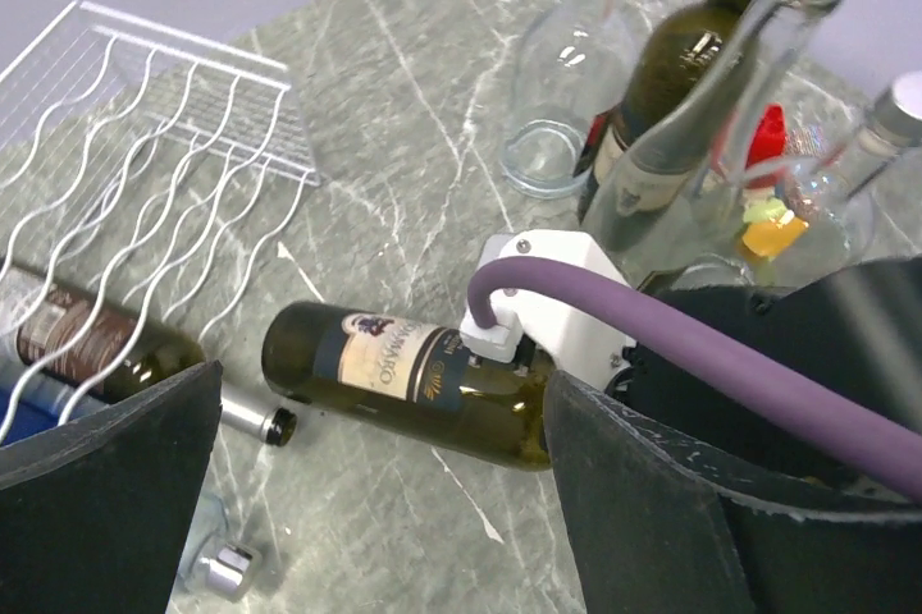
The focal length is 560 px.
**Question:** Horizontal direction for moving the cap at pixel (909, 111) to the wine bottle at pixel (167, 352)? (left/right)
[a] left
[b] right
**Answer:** a

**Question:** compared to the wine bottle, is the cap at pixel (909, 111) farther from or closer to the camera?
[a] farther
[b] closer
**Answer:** b

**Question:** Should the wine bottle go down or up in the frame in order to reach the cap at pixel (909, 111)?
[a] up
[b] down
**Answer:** a

